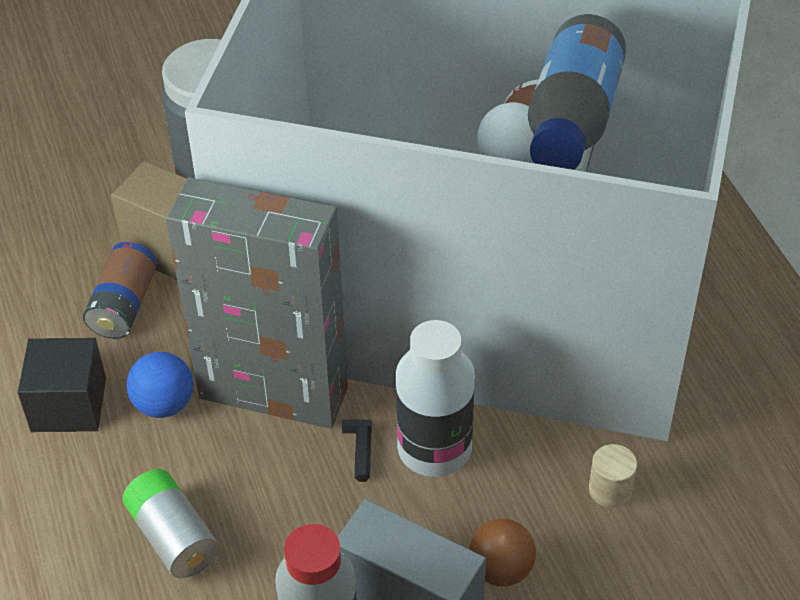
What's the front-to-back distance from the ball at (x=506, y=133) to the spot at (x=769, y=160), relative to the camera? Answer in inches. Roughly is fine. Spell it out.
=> Forty-six inches.
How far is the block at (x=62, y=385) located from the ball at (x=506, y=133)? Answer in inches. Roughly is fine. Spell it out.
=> Thirteen inches.
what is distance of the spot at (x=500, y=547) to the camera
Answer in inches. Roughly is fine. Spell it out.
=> Thirty-five inches.
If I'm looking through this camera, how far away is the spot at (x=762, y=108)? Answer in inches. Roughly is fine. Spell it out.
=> Eighty-four inches.
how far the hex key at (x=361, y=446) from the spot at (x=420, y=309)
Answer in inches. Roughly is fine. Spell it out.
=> Four inches.
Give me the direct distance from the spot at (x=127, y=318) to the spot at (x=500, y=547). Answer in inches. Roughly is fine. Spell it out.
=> Twelve inches.
